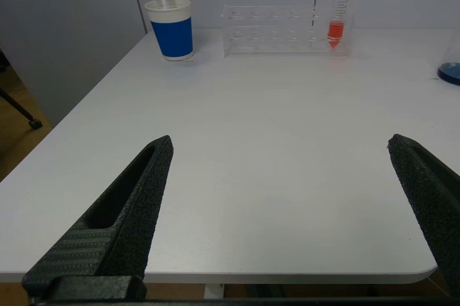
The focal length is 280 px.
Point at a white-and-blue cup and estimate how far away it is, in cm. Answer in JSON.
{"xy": [170, 14], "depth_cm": 45.6}
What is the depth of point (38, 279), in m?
0.061
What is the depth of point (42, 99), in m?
0.879
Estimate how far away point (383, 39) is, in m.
0.597
